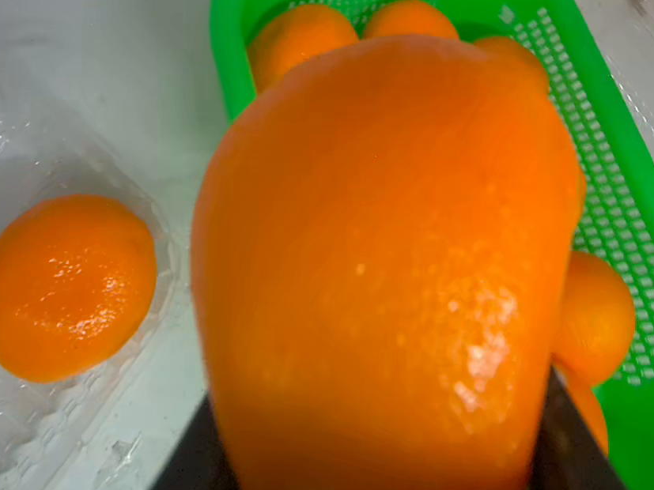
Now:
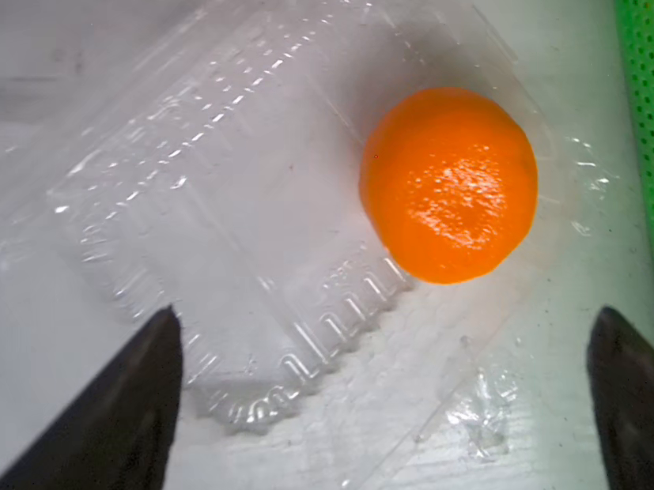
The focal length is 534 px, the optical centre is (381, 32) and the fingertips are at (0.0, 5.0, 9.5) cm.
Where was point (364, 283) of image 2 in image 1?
out of view
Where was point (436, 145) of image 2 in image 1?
[41, 244]
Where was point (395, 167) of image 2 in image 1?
[0, 276]
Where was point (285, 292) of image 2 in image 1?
out of view
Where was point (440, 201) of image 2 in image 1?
[44, 293]
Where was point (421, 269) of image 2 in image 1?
[37, 370]
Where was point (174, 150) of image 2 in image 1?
out of view
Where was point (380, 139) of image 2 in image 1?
out of view
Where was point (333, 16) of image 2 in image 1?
out of view
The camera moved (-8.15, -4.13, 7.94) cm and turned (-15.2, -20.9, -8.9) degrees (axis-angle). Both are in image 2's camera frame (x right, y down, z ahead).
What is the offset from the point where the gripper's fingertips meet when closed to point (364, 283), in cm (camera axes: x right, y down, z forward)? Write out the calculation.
Same point in image 1: out of view, so can't triangulate
Depth by eye: about 25.1 cm
Right of the camera: about -0.8 cm
Down from the camera: about 11.1 cm
Offset = (right, down, depth) - fingertips = (-0.8, 11.1, 25.1) - (0.0, 5.0, 9.5) = (-0.8, 6.1, 15.6) cm
Is that point where the fingertips would close? no
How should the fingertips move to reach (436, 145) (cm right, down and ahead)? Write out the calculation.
Same point in image 1: (41, 244)
Lens distortion: small
Corrected for the turn = (41, 244) rotated by (15.2, 20.9, 8.9) degrees = (269, 43)
Parallax in x = 269 - 436 = -167 px
Pixels from centre = 269 - 381 = -112 px
Depth = (focal length * move right - pixels from centre * move ahead) / parallax = (534 * (-8.15) - (-112) * 7.94) / (-167) = (-4352.1 - (-889.28)) / (-167) = -3462.82 / (-167) = 20.7 cm
Right of the camera: about 2.1 cm
Down from the camera: about 4.1 cm
Offset = (right, down, depth) - fingertips = (2.1, 4.1, 20.7) - (0.0, 5.0, 9.5) = (2.1, -0.9, 11.2) cm
Is that point where the fingertips would close? no
